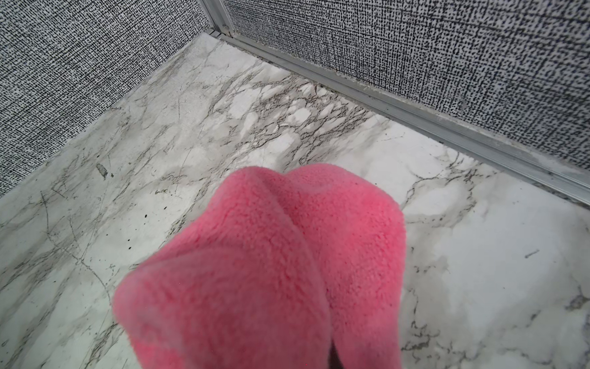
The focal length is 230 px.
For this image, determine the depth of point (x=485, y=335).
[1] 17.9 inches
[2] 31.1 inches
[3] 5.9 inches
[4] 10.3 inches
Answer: [3] 5.9 inches
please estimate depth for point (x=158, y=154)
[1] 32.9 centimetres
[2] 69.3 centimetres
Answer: [1] 32.9 centimetres
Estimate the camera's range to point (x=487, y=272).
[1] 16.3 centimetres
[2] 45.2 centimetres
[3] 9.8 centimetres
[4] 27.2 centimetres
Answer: [1] 16.3 centimetres
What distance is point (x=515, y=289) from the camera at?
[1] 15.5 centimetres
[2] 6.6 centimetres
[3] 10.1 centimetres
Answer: [1] 15.5 centimetres
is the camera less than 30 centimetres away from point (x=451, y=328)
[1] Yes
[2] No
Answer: [1] Yes
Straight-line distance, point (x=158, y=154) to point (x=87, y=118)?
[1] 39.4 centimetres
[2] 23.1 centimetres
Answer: [2] 23.1 centimetres
